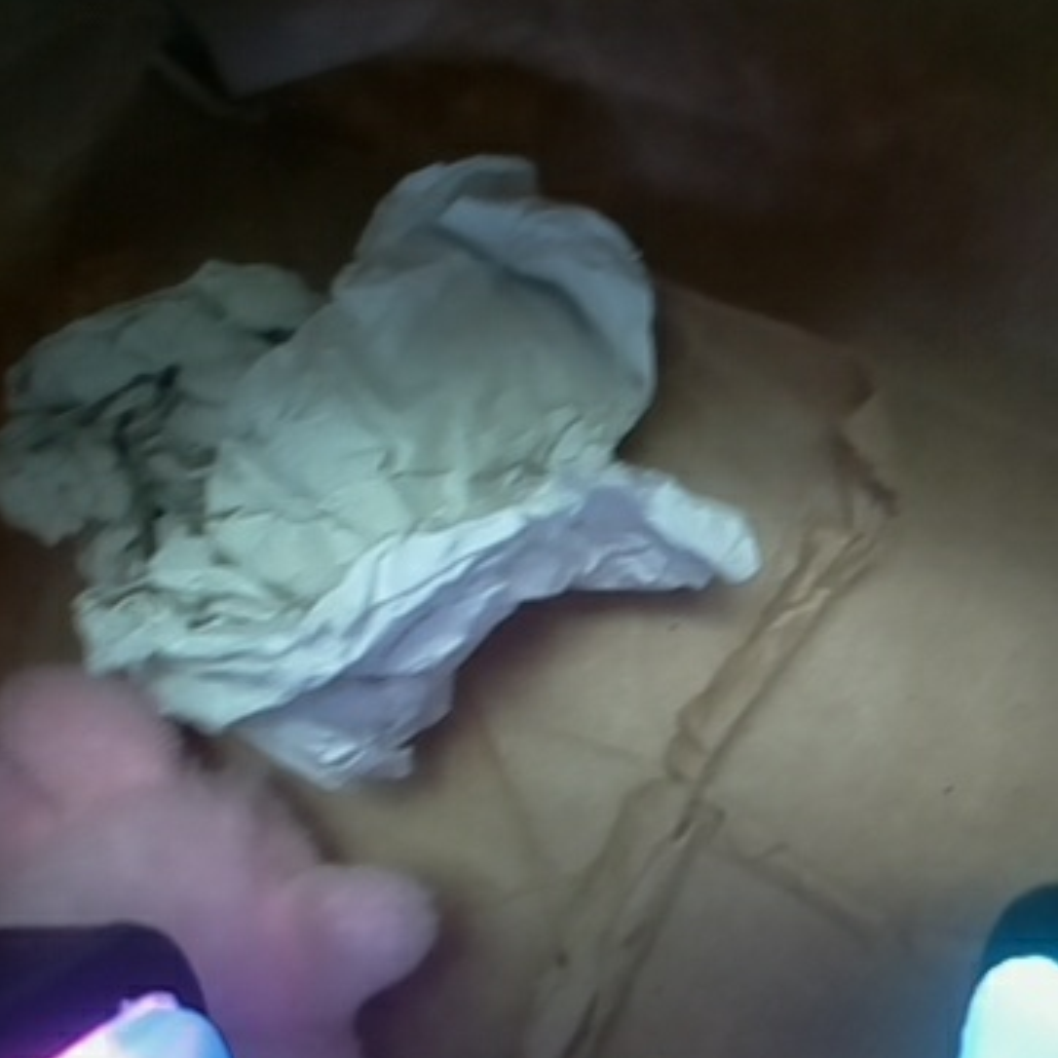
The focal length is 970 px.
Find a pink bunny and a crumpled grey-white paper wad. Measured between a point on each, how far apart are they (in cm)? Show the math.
Pink bunny: pixel (217, 869), depth ~ 9.7 cm
Crumpled grey-white paper wad: pixel (349, 460), depth ~ 8.1 cm
Gap across the image ~ 4.2 cm
Depth gap = 9.7 - 8.1 = 1.6 cm
Straight-line distance = sqrt(gap across the image**2 + depth gap**2) = sqrt(4.2**2 + 1.6**2) = 4.5 cm
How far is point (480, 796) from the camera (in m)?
0.12
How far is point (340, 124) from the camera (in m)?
0.12
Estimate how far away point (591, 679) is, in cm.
11.5
